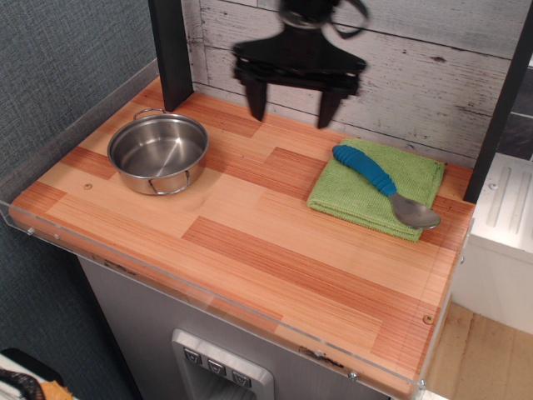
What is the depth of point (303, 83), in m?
0.403
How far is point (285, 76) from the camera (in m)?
0.399
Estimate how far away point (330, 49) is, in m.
0.390
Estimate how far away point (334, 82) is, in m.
0.392
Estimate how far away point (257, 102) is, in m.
0.416
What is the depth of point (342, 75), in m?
0.391
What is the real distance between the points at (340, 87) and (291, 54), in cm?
4.7
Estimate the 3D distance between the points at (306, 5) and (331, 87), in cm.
7.9
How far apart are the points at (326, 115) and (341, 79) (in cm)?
3.6
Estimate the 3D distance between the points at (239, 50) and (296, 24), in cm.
6.3
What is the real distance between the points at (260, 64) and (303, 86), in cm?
3.9
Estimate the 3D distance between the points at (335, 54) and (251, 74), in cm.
6.6
